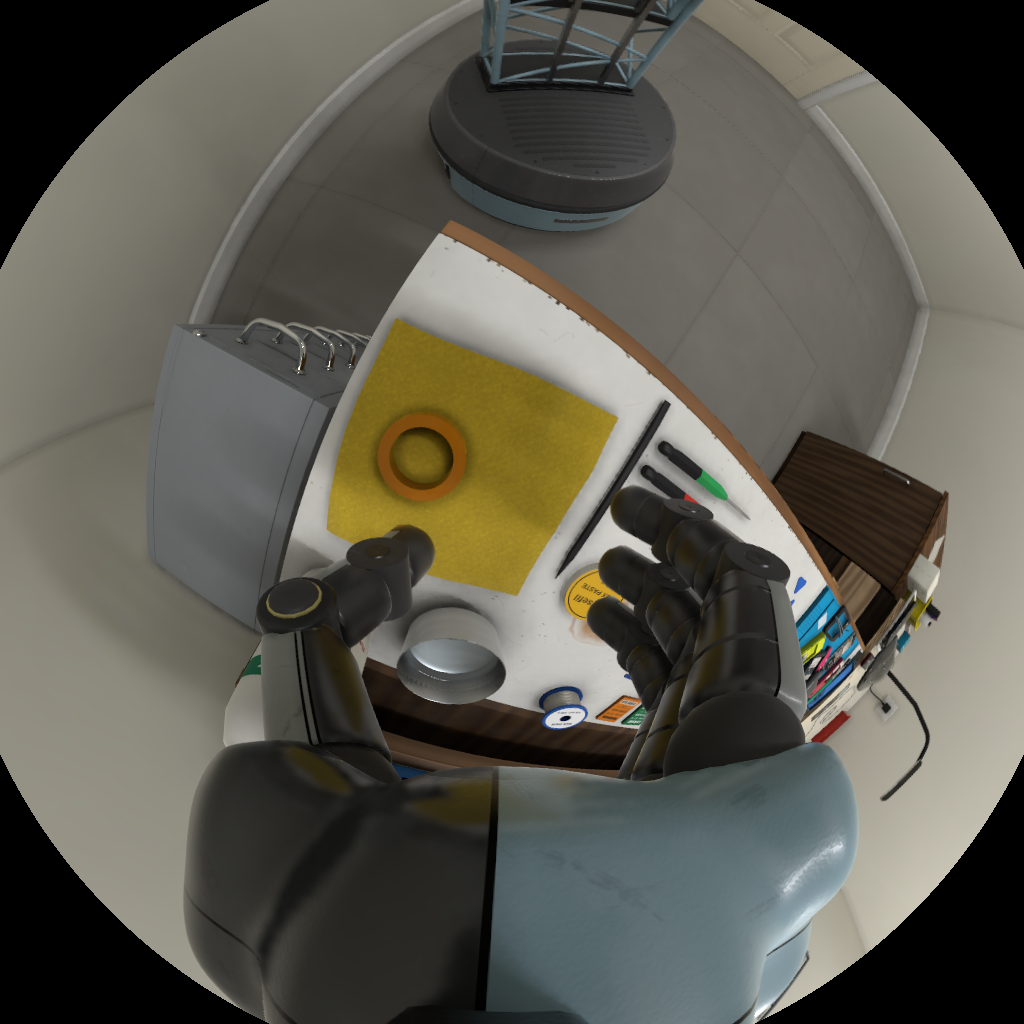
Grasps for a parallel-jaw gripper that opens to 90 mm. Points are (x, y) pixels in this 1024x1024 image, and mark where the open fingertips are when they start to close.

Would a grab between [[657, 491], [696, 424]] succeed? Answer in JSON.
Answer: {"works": false, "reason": "blocked"}

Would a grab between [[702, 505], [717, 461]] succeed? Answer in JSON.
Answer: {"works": true}

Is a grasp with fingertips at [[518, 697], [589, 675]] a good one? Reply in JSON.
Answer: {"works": false, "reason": "slips"}

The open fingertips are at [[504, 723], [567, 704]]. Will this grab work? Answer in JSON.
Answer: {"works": false, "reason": "finger_hits_object"}

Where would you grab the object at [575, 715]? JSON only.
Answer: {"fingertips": [[530, 709], [592, 694]]}

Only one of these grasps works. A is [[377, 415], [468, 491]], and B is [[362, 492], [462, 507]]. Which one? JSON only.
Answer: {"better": "A", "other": "slips"}

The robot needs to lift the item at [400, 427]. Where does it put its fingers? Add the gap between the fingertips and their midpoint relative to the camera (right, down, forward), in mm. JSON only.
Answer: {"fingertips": [[370, 426], [475, 484]], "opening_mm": 74, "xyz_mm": [-53, -34, 198]}

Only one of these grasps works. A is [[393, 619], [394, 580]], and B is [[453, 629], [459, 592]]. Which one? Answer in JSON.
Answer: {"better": "B", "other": "finger_hits_object"}

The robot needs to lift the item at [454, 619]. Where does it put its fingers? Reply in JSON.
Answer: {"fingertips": [[396, 615], [510, 622]]}

